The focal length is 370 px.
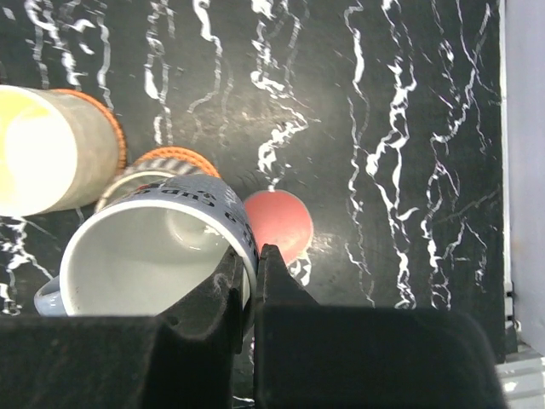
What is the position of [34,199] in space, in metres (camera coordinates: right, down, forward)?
(-0.168, -0.003, 0.259)

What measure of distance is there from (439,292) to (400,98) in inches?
8.28

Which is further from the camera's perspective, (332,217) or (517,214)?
(517,214)

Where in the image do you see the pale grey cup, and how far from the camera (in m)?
(142, 264), 0.164 m

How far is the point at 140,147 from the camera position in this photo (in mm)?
349

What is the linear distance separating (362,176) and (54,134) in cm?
28.3

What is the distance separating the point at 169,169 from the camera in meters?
0.28

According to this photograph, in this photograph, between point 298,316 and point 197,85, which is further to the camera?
point 197,85

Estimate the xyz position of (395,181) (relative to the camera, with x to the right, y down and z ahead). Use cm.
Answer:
(12.5, -2.3, 37.6)

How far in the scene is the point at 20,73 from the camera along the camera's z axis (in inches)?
13.04

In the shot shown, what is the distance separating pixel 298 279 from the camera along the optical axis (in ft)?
1.25

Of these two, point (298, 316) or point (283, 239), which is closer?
point (298, 316)

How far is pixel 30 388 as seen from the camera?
2.9cm

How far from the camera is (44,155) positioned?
297mm

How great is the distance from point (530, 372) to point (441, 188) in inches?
9.86

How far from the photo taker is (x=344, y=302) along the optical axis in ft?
1.27

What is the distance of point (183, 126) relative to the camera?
0.35 metres

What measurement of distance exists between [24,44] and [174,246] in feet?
0.92
